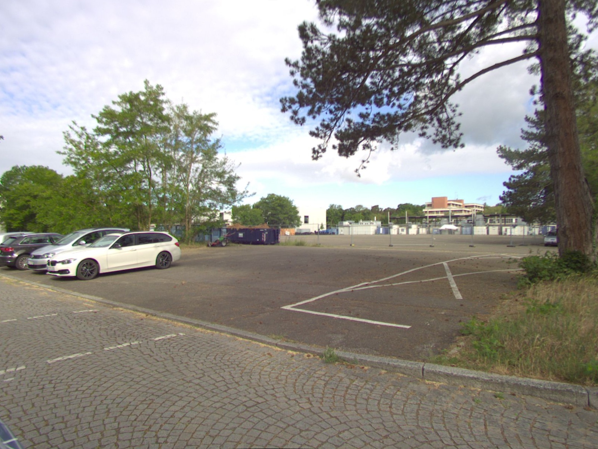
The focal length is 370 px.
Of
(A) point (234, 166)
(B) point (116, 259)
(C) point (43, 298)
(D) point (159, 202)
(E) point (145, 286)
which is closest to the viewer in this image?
(C) point (43, 298)

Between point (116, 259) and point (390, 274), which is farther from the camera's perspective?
point (116, 259)

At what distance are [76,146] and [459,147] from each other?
65.9 ft

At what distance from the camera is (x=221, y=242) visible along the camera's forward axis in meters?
28.2

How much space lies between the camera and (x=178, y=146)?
2601 cm

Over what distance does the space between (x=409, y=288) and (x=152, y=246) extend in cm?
910

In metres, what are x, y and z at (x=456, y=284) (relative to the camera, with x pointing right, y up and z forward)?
(3.85, -1.43, 9.44)

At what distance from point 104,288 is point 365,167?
8821mm

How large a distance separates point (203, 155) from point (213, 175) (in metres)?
1.66

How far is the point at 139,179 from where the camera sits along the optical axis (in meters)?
20.4

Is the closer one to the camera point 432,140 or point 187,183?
point 432,140

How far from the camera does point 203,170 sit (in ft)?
80.9

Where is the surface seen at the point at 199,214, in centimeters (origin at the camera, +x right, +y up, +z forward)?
(-660, 64, 2416)

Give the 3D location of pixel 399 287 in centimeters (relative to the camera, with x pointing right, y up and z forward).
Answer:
(235, -145, 897)

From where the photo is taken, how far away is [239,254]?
19941 millimetres

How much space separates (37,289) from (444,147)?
1530 centimetres

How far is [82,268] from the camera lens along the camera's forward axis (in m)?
11.2

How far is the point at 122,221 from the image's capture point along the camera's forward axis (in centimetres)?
2055

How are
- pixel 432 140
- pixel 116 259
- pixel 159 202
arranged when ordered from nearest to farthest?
pixel 116 259 < pixel 432 140 < pixel 159 202

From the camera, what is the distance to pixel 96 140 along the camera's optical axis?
22.3 meters

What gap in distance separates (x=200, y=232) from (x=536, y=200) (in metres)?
33.7

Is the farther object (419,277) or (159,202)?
(159,202)

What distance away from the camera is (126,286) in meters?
9.84
